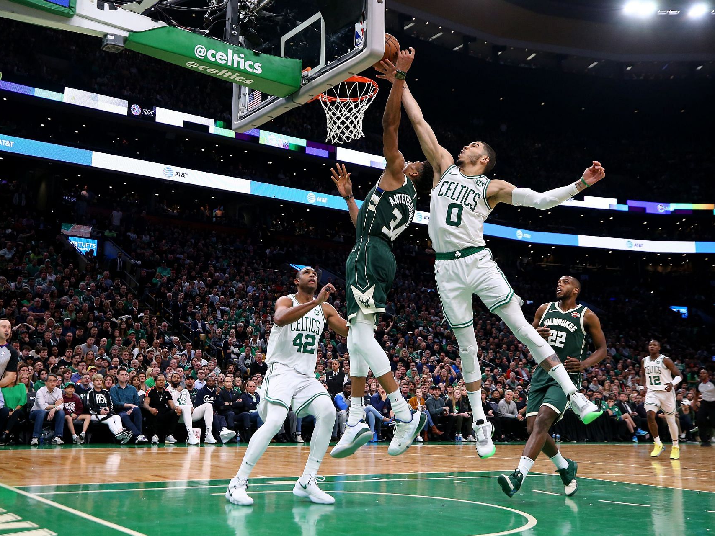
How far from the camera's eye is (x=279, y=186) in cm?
2956

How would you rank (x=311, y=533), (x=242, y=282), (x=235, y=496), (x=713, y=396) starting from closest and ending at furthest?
(x=311, y=533), (x=235, y=496), (x=713, y=396), (x=242, y=282)

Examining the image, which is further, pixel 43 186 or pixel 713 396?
pixel 43 186

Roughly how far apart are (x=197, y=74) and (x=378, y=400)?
20.6 metres

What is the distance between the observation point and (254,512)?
495 cm

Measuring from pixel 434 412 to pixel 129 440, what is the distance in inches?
282

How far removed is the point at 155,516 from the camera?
15.3 feet

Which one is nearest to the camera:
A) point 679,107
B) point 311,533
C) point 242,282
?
point 311,533

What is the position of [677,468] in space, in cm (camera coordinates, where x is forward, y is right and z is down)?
(1001, 473, 297)

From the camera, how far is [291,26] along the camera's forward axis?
7.61 metres

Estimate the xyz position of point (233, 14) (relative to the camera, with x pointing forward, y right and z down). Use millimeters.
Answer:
(7446, -1377, -2821)

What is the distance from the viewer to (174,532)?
4.12m

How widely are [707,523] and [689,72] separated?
3796 centimetres

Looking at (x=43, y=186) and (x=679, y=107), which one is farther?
(x=679, y=107)

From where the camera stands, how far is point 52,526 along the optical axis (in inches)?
164

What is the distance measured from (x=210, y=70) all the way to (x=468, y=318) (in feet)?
11.9

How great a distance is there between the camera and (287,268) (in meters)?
28.6

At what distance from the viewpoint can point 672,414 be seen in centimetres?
1351

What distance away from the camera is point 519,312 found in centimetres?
567

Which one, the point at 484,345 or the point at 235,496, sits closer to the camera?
the point at 235,496

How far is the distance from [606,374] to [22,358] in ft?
63.8

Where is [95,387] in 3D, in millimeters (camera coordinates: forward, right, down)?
(12155, -4782, 2192)

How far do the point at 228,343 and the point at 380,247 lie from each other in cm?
1239
